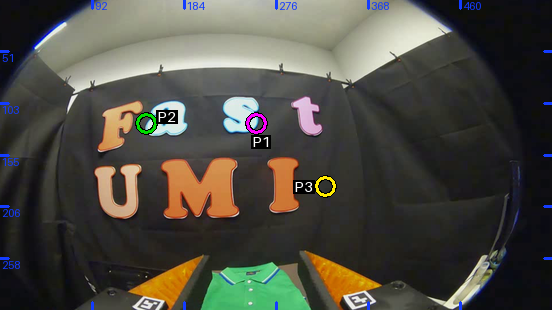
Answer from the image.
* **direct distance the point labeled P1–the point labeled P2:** 62.9 cm
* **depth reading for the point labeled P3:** 103.5 cm
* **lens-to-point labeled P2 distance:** 86.5 cm
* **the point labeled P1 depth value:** 102.2 cm
